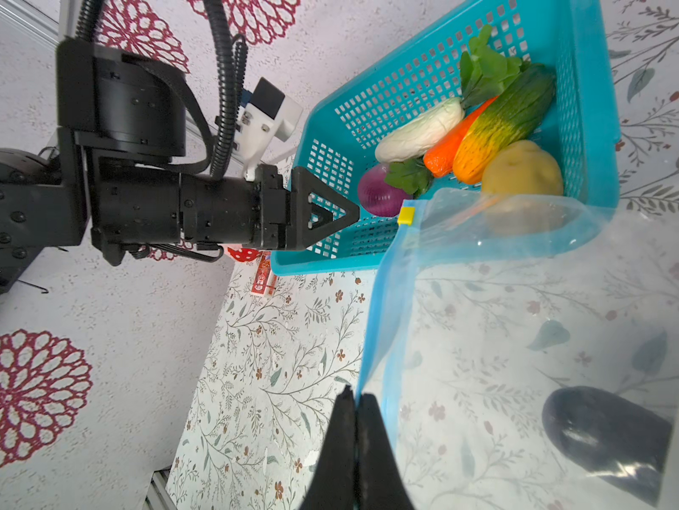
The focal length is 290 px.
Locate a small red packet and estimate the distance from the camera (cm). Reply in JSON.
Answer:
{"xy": [263, 279], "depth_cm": 56.7}

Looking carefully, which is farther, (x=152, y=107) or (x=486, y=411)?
(x=486, y=411)

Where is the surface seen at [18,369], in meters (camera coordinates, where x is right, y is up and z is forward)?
(-0.554, -0.185, 0.538)

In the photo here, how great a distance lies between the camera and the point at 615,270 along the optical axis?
0.200 metres

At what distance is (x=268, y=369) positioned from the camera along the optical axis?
1.611ft

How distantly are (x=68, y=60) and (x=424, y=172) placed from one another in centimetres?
31.8

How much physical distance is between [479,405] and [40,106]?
2.795 feet

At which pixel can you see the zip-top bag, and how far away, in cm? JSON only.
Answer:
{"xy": [526, 309], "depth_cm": 22.6}

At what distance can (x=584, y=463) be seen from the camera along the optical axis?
0.178 m

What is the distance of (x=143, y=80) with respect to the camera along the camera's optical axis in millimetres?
188

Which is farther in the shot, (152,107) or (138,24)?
(138,24)

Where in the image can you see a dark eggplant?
(604, 436)

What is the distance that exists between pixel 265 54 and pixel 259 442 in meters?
0.613

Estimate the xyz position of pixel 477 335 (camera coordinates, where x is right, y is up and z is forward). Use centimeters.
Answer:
(12.4, -6.7, 24.7)

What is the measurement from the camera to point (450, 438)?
25.2 centimetres

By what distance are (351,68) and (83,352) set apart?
0.721 metres

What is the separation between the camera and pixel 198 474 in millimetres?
537

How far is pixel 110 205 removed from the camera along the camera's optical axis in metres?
0.203

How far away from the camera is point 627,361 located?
0.181 m

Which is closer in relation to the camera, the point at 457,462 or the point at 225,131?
the point at 225,131
